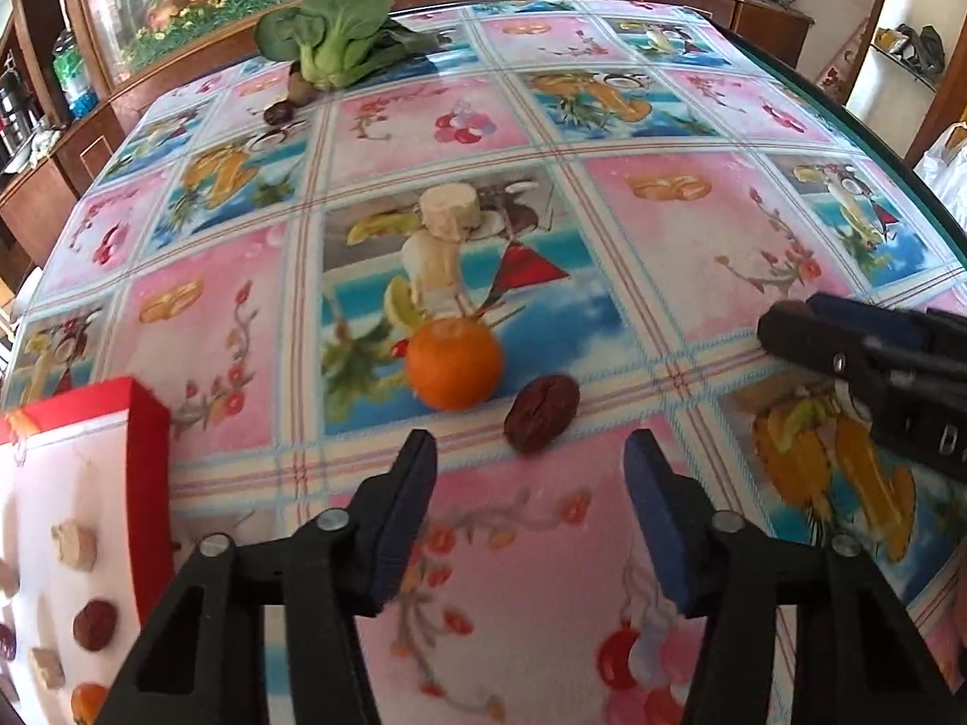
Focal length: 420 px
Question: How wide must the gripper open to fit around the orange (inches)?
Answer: 1.2 inches.

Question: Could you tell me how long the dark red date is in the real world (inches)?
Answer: 1.2 inches.

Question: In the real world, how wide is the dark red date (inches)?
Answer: 0.7 inches.

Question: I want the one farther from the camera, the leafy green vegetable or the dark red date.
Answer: The leafy green vegetable.

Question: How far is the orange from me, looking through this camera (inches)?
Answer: 4.9 inches.

